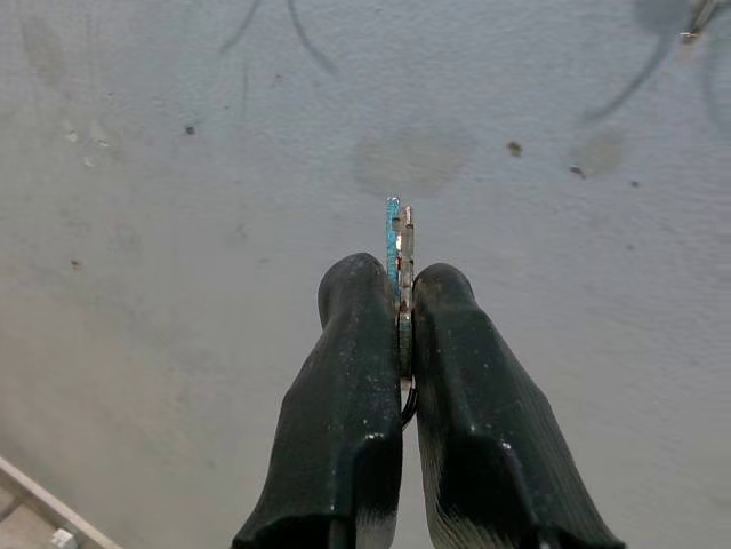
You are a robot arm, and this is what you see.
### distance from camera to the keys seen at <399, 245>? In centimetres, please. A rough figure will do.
10 centimeters

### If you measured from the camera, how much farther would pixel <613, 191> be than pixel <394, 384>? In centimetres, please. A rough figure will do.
15 centimeters

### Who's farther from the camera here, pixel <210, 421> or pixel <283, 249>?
pixel <210, 421>

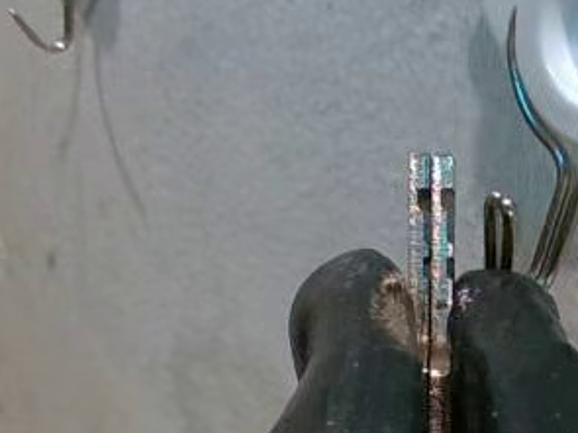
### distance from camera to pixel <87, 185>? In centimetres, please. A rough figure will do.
32 centimeters

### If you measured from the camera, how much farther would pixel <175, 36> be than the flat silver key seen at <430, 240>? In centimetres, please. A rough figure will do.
12 centimeters

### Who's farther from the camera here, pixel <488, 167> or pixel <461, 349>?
pixel <488, 167>

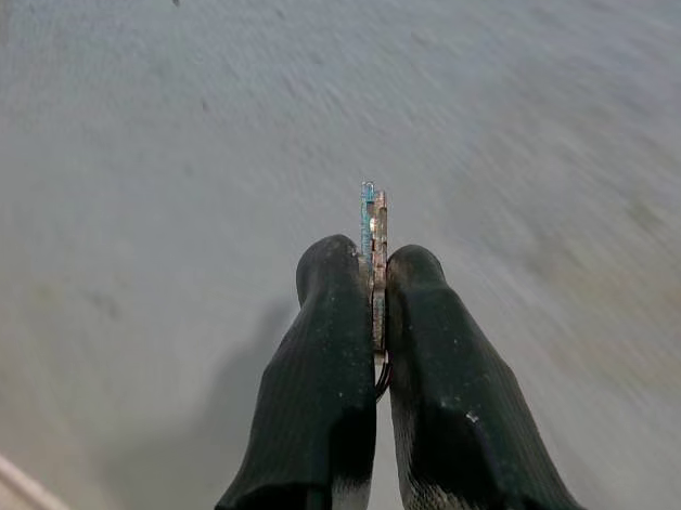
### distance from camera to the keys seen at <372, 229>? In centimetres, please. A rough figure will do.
11 centimeters

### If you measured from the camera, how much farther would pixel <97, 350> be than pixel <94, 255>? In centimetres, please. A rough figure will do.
6 centimeters

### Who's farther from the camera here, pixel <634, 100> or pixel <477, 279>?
pixel <477, 279>

